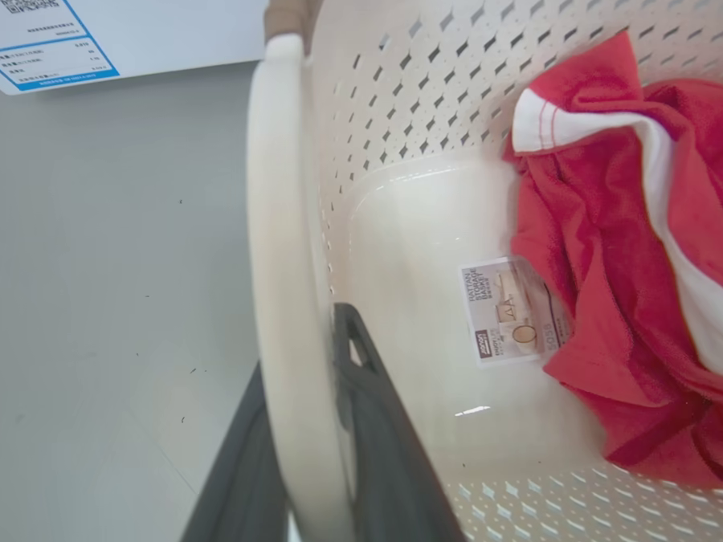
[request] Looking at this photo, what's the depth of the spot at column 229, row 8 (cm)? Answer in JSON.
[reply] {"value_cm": 21.9}
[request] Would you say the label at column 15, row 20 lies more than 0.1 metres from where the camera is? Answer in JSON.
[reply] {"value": true}
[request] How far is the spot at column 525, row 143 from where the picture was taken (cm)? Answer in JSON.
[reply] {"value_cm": 21.4}
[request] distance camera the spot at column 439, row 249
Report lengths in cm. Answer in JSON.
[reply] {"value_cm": 24.1}
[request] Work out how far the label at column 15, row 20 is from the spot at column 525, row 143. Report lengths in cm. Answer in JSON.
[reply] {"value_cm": 28.3}
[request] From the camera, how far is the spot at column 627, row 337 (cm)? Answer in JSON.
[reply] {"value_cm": 19.1}
